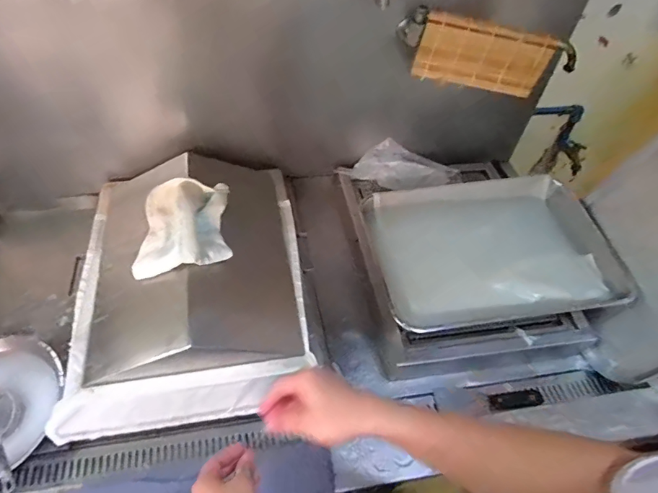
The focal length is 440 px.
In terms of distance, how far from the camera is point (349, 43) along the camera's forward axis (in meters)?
0.965

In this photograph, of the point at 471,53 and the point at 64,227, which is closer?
the point at 471,53

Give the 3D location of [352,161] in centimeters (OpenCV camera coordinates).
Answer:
(6.0, -22.4, 116.9)

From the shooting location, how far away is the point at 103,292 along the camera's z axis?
803 mm

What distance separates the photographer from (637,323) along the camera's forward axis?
933 mm

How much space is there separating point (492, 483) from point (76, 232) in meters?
1.131

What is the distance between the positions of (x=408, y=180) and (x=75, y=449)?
90.3cm

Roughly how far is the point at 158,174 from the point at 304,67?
424 mm

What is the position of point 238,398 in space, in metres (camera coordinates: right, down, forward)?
(-0.156, 0.261, 0.748)

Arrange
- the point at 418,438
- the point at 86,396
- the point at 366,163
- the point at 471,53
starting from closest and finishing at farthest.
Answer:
1. the point at 418,438
2. the point at 86,396
3. the point at 471,53
4. the point at 366,163

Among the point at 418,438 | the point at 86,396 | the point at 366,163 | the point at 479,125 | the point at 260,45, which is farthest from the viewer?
the point at 479,125

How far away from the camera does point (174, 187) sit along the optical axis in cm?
85.1

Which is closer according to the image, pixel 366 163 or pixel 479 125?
pixel 366 163

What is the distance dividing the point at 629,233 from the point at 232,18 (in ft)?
3.137

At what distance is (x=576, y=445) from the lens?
453 mm

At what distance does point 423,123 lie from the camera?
1439 mm

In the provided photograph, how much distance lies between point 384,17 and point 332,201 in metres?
0.440

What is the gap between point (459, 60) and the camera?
890 mm

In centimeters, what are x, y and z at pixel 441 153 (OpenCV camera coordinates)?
(38.1, -31.7, 153.1)

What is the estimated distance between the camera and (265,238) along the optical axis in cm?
89.0

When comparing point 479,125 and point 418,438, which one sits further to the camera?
point 479,125

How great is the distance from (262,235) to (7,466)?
56.6 cm

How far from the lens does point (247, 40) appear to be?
1.018m
